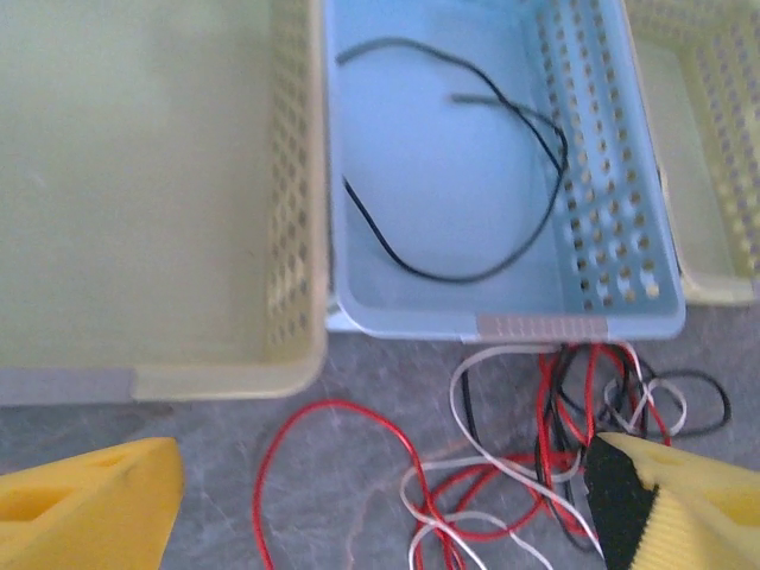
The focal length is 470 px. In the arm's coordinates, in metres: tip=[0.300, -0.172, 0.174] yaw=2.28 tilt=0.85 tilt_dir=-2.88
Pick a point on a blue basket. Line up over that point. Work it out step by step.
Blue basket: pixel (455, 178)
Where the gripper would land: (244, 440)
Gap right in the image ≈ 0.130 m
Gap up in the image ≈ 0.170 m
Image right, in the arm's axes = (cos(yaw), sin(yaw)) = (cos(2.28), sin(2.28)) = (-0.651, 0.759)
Image up, in the arm's axes = (-sin(yaw), cos(yaw)) = (-0.759, -0.651)
Move = gap right * image right + gap up * image up = 0.130 * (-0.651, 0.759) + 0.170 * (-0.759, -0.651) = (-0.214, -0.012) m
Target = tip + move = (0.300, -0.172) + (-0.214, -0.012) = (0.086, -0.184) m
Length of the move = sqrt((-0.214)^2 + (-0.012)^2) = 0.214 m
Lined up before moving (within 0.02 m)? 0.214 >= 0.02, so no
